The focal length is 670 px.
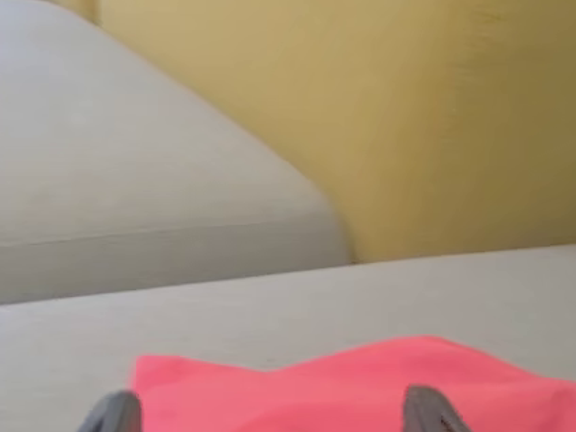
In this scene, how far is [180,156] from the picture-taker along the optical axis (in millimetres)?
664

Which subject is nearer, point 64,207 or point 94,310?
point 94,310

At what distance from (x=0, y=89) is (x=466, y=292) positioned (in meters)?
0.576

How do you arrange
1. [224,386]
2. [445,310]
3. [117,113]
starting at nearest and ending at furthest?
1. [224,386]
2. [445,310]
3. [117,113]

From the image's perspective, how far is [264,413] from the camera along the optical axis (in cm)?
19.3

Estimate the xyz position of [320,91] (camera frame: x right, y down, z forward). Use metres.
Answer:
(0.035, -0.130, 0.762)

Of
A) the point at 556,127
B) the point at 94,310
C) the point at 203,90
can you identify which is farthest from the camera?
the point at 203,90

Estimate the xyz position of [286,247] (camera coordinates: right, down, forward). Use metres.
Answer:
(-0.001, 0.030, 0.633)

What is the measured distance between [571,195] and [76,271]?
51.1 cm

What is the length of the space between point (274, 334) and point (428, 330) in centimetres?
8.9

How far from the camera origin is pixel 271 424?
18.8 cm

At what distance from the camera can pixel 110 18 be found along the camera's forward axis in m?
1.412

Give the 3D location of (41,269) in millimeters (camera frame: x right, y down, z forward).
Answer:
(-191, 41, 510)

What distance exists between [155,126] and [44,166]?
170 mm

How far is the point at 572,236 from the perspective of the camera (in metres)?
0.763

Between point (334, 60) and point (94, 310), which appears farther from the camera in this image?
point (334, 60)

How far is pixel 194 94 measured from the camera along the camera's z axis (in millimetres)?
956

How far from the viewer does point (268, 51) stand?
2.824ft

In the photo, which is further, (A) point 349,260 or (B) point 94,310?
(A) point 349,260

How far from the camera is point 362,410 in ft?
0.614

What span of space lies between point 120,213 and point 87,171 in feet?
0.199

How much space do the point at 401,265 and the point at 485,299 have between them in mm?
70

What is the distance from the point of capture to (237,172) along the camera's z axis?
2.190 ft
